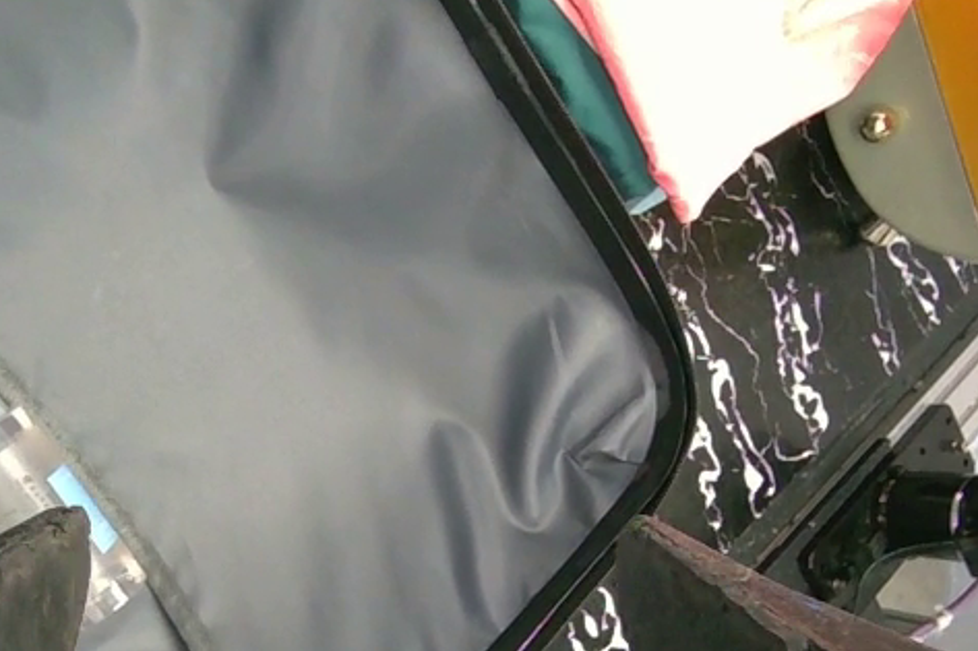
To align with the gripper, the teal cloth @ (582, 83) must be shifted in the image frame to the left.
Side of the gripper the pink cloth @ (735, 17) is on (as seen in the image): right
